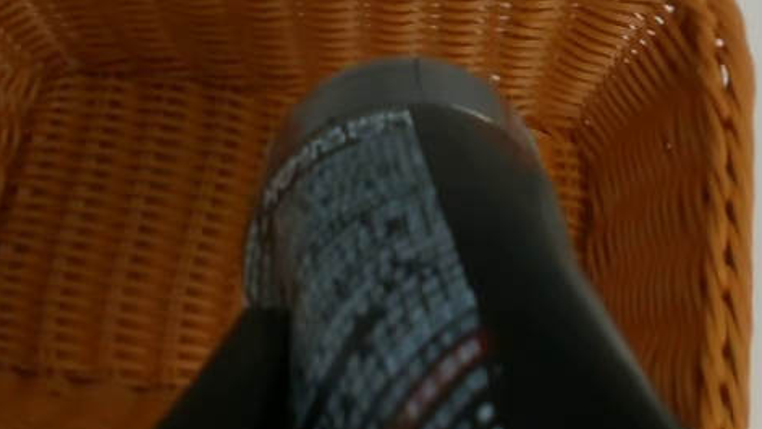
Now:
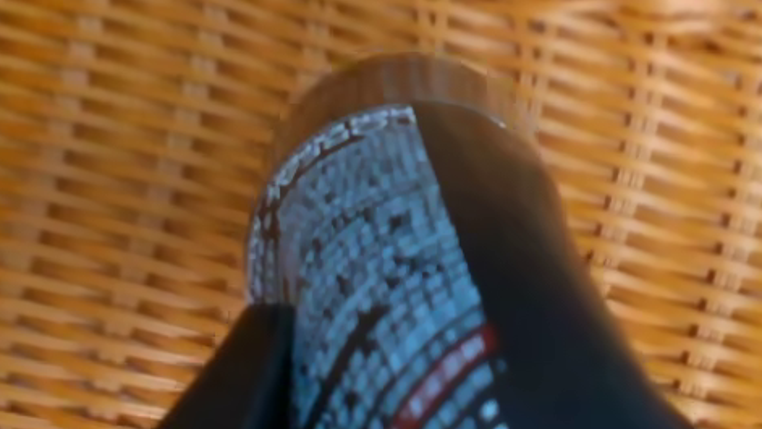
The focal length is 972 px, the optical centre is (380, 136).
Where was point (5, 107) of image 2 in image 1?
[107, 192]
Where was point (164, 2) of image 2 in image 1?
[190, 126]
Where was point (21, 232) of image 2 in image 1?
[119, 257]
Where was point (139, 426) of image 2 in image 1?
[190, 357]
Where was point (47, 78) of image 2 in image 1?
[129, 173]
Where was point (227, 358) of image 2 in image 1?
on the gripper
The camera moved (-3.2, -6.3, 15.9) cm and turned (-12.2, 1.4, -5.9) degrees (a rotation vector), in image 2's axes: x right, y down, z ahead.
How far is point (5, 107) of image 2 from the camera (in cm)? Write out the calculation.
In image 1: (107, 192)
Lens distortion: small
With the camera's turn undone = (107, 192) rotated by (12.2, -1.4, 5.9) degrees = (84, -47)
Shift in y = -47 - 107 = -154 px
Pixels from centre = -47 - 136 = -183 px
Depth = (focal length · move down - pixels from centre · move ahead) / shift = (972 · (-6.3) - (-183) · 15.9) / (-154) = (-6123.6 - (-2909.7)) / (-154) = -3213.9 / (-154) = 20.9 cm
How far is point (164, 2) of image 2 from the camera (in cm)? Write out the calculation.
In image 1: (190, 126)
Lens distortion: small
With the camera's turn undone = (190, 126) rotated by (12.2, -1.4, 5.9) degrees = (173, -107)
Shift in y = -107 - 2 = -109 px
Pixels from centre = -107 - 136 = -243 px
Depth = (focal length · move down - pixels from centre · move ahead) / shift = (972 · (-6.3) - (-243) · 15.9) / (-109) = (-6123.6 - (-3863.7)) / (-109) = -2259.9 / (-109) = 20.7 cm
